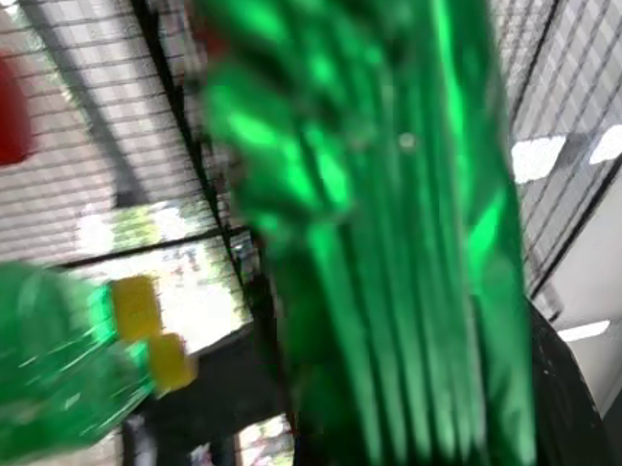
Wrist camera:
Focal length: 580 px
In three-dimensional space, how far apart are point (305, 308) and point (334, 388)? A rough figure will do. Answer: About 1 cm.
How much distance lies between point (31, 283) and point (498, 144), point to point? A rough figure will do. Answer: About 23 cm.
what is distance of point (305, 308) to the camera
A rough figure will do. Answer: About 6 cm.
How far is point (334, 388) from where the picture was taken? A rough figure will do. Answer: About 6 cm.
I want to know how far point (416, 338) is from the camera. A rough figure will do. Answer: About 6 cm.
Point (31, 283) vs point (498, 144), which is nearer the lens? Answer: Point (498, 144).
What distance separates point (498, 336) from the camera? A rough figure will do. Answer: About 6 cm.
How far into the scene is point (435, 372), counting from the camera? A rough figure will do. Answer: About 6 cm.
